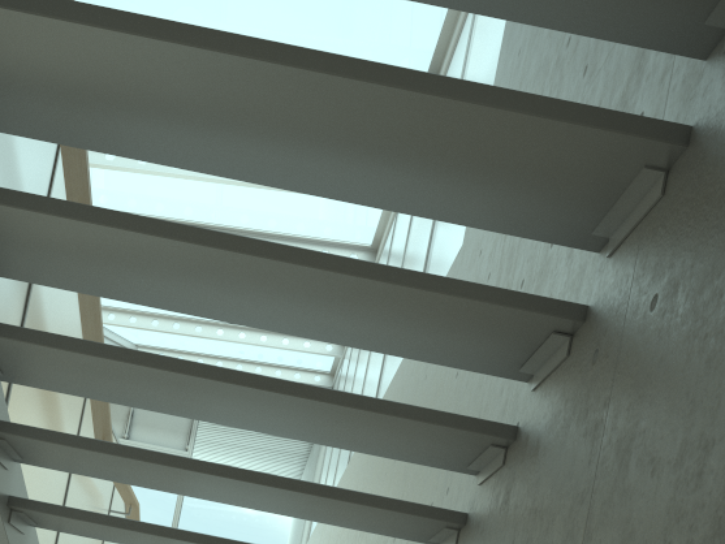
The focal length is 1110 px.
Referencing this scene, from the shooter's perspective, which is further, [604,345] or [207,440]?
[207,440]

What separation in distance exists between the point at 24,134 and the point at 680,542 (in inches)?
66.8

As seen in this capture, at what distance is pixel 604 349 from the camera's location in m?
2.41

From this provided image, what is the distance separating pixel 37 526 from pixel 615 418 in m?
2.70

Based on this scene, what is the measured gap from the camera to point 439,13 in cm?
860

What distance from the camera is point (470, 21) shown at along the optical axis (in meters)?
7.81

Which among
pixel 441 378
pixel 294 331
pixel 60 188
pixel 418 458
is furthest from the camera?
pixel 441 378

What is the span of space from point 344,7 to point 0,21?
21.4 feet

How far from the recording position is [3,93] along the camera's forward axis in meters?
2.47

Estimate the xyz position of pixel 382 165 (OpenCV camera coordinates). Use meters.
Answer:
(0.04, -0.20, 2.49)

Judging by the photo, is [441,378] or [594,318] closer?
[594,318]

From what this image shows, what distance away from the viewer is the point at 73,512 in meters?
3.77

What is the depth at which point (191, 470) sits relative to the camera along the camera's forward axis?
3.38 metres

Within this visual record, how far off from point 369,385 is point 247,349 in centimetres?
729

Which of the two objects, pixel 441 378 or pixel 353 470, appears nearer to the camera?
pixel 441 378

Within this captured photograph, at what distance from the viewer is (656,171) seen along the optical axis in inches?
91.6

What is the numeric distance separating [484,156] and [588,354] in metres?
0.48

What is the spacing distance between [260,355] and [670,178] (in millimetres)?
14849

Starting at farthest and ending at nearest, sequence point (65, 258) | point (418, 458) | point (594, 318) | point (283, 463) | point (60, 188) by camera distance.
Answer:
point (283, 463) → point (60, 188) → point (418, 458) → point (65, 258) → point (594, 318)

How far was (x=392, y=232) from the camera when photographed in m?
11.0

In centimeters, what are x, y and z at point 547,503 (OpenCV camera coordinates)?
(42, 50, 251)

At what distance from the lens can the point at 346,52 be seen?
359 inches

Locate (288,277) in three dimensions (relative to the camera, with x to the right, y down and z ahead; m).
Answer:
(-0.17, 0.01, 2.69)
